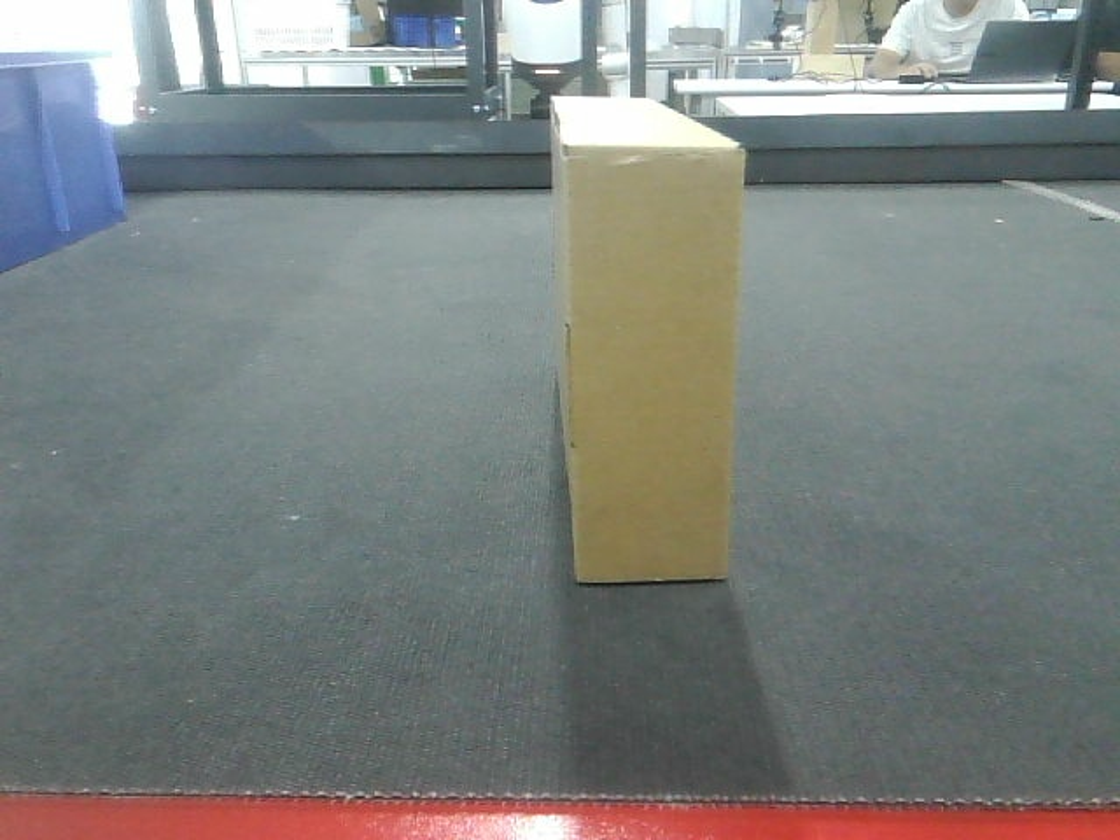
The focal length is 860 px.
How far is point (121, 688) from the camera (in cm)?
27.3
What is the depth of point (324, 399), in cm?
49.1
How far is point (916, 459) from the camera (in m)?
0.41
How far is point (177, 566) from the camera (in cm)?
33.9
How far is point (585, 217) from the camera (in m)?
0.26
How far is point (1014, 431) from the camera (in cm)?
42.9
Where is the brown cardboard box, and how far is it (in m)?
(650, 189), 0.256 m
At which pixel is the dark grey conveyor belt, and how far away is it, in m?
(286, 473), 0.407 m
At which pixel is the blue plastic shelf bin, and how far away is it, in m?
(62, 172), 0.802 m
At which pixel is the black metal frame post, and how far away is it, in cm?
(480, 104), 175.2 cm
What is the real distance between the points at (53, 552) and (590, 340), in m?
0.24
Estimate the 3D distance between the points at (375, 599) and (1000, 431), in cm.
31.5
